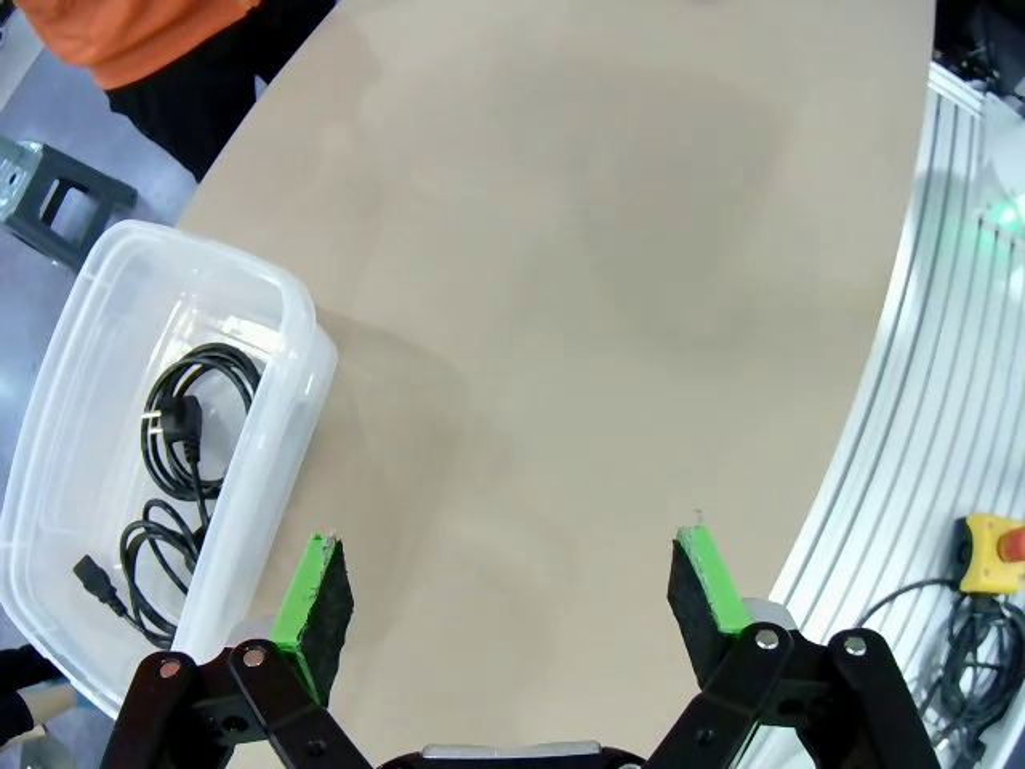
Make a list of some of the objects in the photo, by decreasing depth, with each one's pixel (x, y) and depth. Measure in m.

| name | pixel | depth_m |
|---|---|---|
| clear plastic bin | [144, 297] | 0.406 |
| black power cable | [172, 418] | 0.391 |

